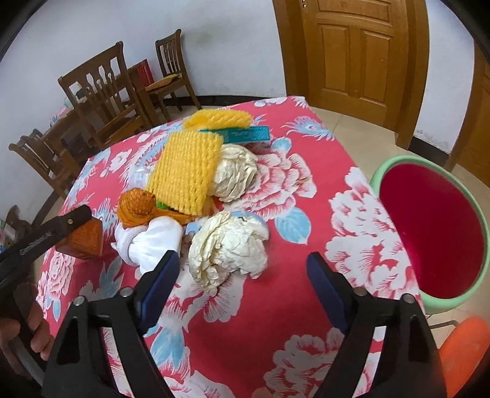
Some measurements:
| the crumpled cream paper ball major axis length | 6.3 centimetres. |
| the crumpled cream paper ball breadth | 4.5 centimetres. |
